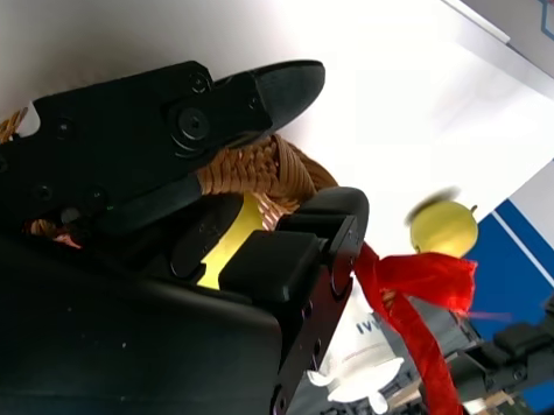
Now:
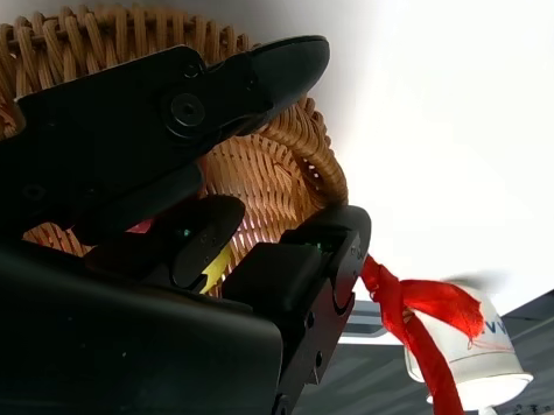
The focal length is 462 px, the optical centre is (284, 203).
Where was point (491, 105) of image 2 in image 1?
[344, 165]
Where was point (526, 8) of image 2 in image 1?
[359, 104]
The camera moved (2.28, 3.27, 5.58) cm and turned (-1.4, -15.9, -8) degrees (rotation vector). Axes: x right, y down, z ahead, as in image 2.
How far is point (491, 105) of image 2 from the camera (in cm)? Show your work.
Same point in image 1: (344, 165)
Lens distortion: small
Corrected for the turn = (344, 165) rotated by (1.4, 15.9, 8) degrees = (489, 169)
Disparity in y = 169 - 105 = 64 px
Pixels from centre = 169 - 203 = -34 px
Depth = (focal length * move down - pixels from centre * move ahead) / disparity = (462 * 3.27 - (-34) * 5.58) / 64 = (1510.74 - (-189.72)) / 64 = 1700.46 / 64 = 26.6 cm
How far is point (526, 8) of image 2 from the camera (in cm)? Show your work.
Same point in image 1: (359, 104)
Lens distortion: small
Corrected for the turn = (359, 104) rotated by (1.4, 15.9, 8) degrees = (517, 104)
Disparity in y = 104 - 8 = 96 px
Pixels from centre = 104 - 203 = -99 px
Depth = (focal length * move down - pixels from centre * move ahead) / disparity = (462 * 3.27 - (-99) * 5.58) / 96 = (1510.74 - (-552.42)) / 96 = 2063.16 / 96 = 21.5 cm
